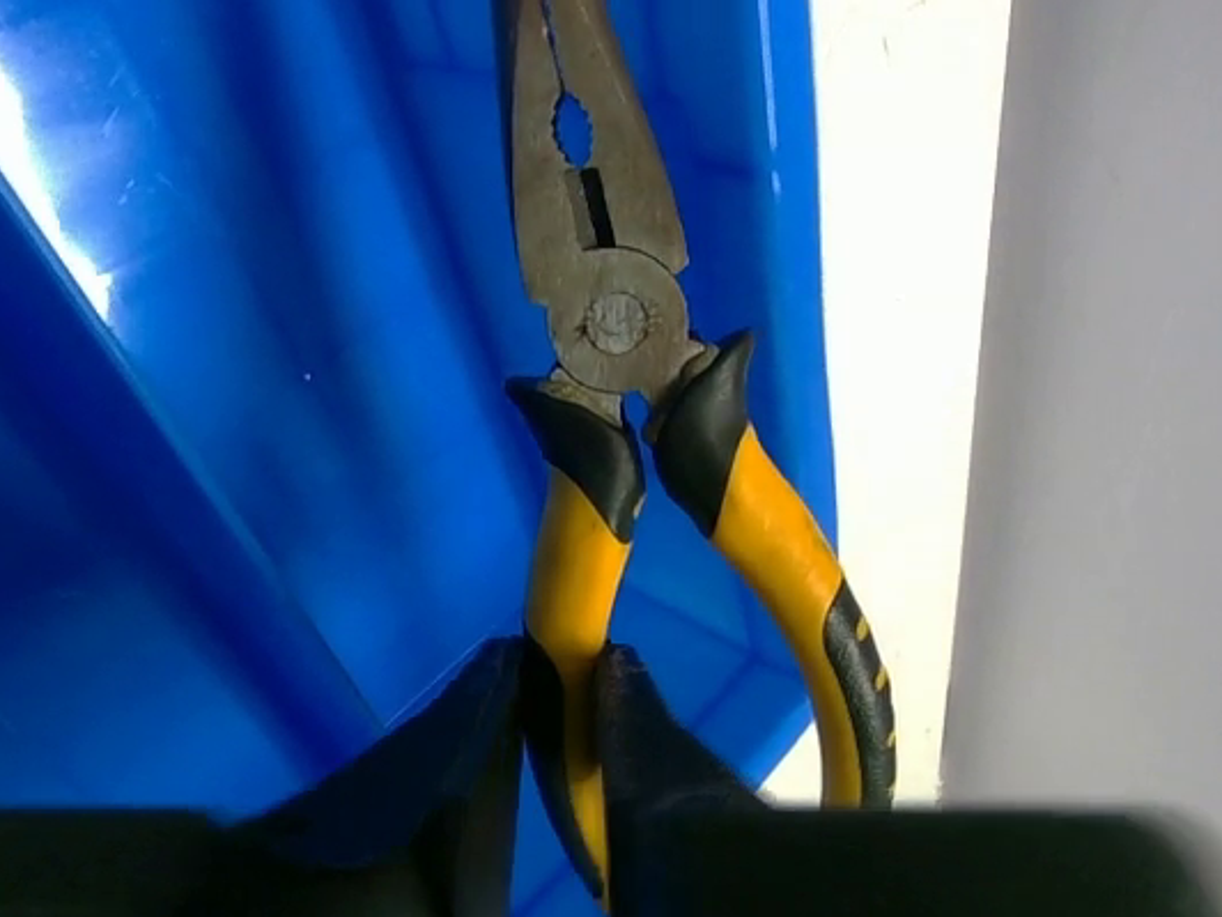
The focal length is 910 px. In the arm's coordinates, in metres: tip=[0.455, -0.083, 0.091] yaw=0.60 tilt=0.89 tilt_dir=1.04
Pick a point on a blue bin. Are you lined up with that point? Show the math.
Blue bin: pixel (210, 472)
Where the gripper would land if lowered straight down: (318, 522)
Offset right in the image ≈ -0.020 m
Offset up in the image ≈ 0.019 m
Image right, in the arm's axes = (cos(yaw), sin(yaw)) = (cos(0.60), sin(0.60)) = (0.825, 0.565)
Image up, in the arm's axes = (-sin(yaw), cos(yaw)) = (-0.565, 0.825)
Move = offset right * image right + offset up * image up = -0.020 * (0.825, 0.565) + 0.019 * (-0.565, 0.825) = (-0.027, 0.004) m
Goal = tip + move = (0.455, -0.083) + (-0.027, 0.004) = (0.428, -0.079) m
Distance to move = sqrt((-0.027)^2 + 0.004^2) = 0.027 m
Lined up (within 0.02 m)? 0.027 >= 0.02, so no
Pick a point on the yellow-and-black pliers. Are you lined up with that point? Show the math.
Yellow-and-black pliers: pixel (598, 228)
Where the gripper would land if lowered straight down: (318, 522)
Offset right in the image ≈ -0.001 m
Offset up in the image ≈ 0.070 m
Image right, in the arm's axes = (cos(yaw), sin(yaw)) = (cos(0.60), sin(0.60)) = (0.825, 0.565)
Image up, in the arm's axes = (-sin(yaw), cos(yaw)) = (-0.565, 0.825)
Move = offset right * image right + offset up * image up = -0.001 * (0.825, 0.565) + 0.070 * (-0.565, 0.825) = (-0.040, 0.057) m
Goal = tip + move = (0.455, -0.083) + (-0.040, 0.057) = (0.415, -0.026) m
Distance to move = sqrt((-0.040)^2 + 0.057^2) = 0.070 m
Lined up (within 0.02 m)? 0.070 >= 0.02, so no
